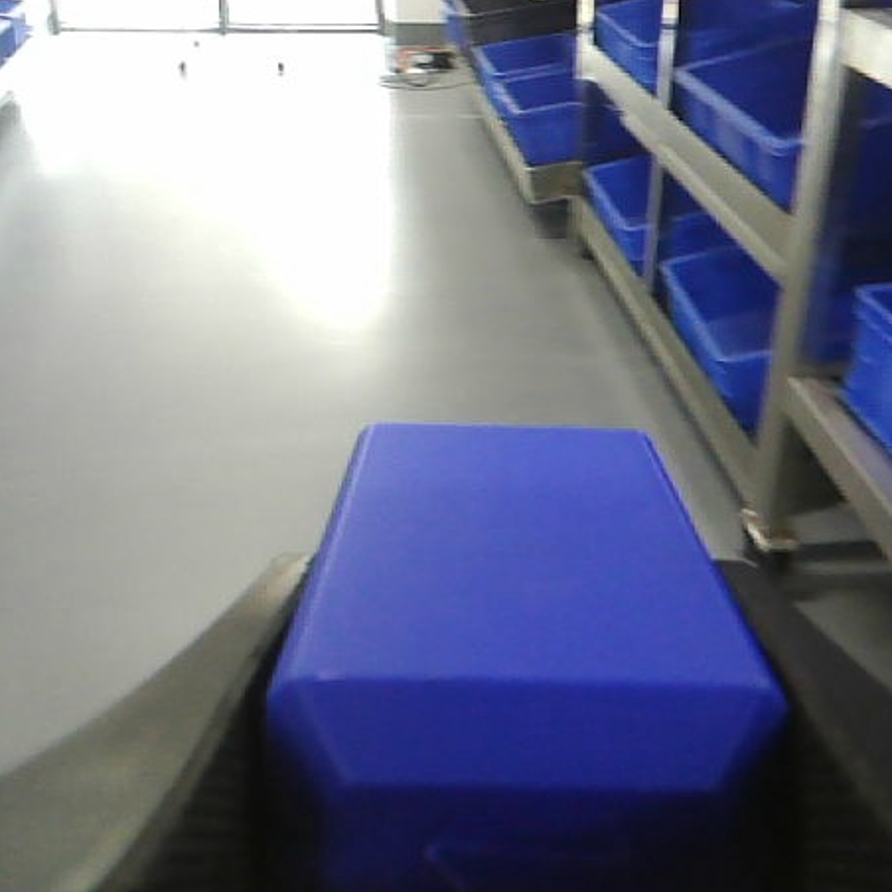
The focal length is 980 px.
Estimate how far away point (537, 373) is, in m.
2.155
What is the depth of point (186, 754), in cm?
7.8
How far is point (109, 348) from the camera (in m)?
2.220
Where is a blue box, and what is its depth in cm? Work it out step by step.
Position in the image: (525, 693)
Edges: (281, 658), (762, 658)
Apparent size = 762 - 281 = 481 px
True size ≈ 4.5 cm
Depth = focal length · true size / apparent size = 980 · 4.5 / 481 = 9.2 cm
